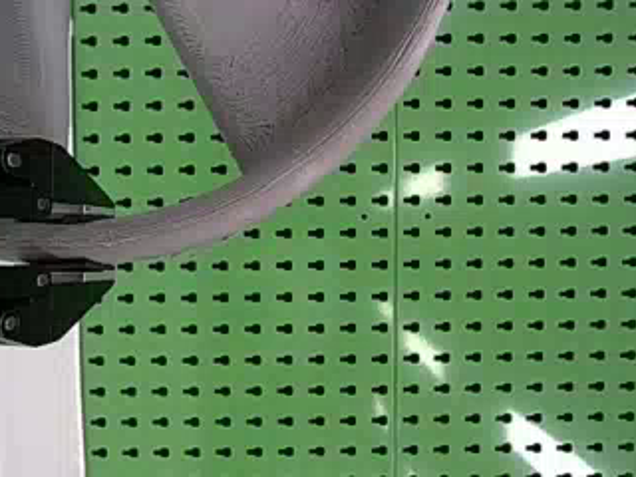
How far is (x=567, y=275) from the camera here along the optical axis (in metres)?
0.702

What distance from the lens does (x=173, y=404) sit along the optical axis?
658mm

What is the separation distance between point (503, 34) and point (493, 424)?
612 millimetres

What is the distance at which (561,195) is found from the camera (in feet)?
2.288

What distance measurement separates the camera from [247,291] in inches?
26.11

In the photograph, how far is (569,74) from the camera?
0.695 meters

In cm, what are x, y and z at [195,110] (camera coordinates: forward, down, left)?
(65.1, -19.8, 18.9)

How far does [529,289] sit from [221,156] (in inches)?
20.69

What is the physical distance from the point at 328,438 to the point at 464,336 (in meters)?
0.267

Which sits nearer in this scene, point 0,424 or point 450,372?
point 0,424

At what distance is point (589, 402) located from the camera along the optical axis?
709 millimetres

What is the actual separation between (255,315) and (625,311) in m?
0.585

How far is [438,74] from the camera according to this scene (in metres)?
0.678

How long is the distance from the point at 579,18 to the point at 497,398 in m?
0.607

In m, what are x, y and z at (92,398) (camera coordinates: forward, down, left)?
(0.647, 0.253, 0.356)

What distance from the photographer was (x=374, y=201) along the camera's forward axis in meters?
0.682

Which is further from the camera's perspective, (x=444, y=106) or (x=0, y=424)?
(x=444, y=106)

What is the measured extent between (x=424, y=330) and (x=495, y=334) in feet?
0.374

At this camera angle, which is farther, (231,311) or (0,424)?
(231,311)

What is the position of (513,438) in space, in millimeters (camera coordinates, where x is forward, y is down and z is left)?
(701, 319, -311)

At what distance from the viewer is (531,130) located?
0.691 meters
